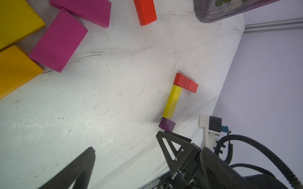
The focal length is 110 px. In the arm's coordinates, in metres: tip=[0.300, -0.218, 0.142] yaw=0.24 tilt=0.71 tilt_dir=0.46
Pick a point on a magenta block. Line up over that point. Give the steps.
Magenta block: at (59, 41)
Spot straight below the gripper: (103, 105)
Error right in the picture ≈ -0.040 m
Error up in the picture ≈ 0.092 m
Picture right, in the arm's axes = (cos(yaw), sin(yaw)) = (cos(0.24), sin(0.24)) = (0.971, 0.238)
Picture up, in the arm's axes = (-sin(yaw), cos(yaw)) = (-0.238, 0.971)
Move = error right * picture right + error up * picture up = -0.040 * (0.971, 0.238) + 0.092 * (-0.238, 0.971) = (-0.061, 0.080) m
New position = tip + move = (0.300, -0.218) + (-0.061, 0.080) = (0.239, -0.138) m
Distance to move = sqrt((-0.061)^2 + 0.080^2) = 0.101 m
Lined up before moving (within 0.02 m)? 0.101 >= 0.02, so no
